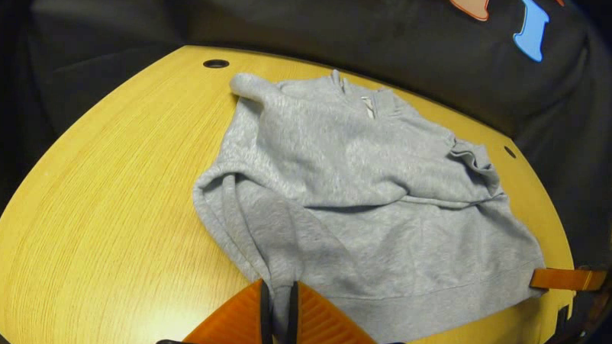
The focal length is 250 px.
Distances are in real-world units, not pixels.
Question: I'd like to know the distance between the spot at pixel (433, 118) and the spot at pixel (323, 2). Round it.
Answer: 15 in

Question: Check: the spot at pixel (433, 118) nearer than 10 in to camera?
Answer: no

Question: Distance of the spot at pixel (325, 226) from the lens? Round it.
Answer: 7 in

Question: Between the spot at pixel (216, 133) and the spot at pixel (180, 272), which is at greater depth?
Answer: the spot at pixel (216, 133)

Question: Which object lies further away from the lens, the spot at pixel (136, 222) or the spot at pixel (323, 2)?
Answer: the spot at pixel (323, 2)

